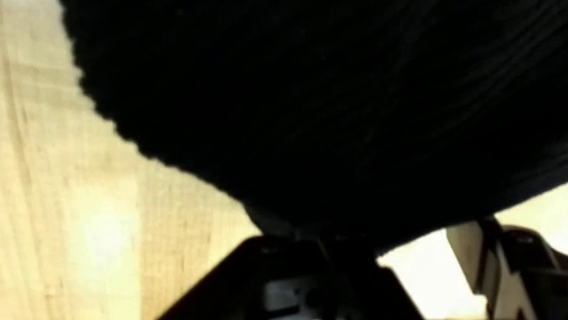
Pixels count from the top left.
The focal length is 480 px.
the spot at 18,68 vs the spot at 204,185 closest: spot at 18,68
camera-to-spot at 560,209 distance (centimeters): 19.0
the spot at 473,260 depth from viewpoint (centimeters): 14.8
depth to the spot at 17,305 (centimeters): 21.6
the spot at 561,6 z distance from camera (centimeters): 12.3
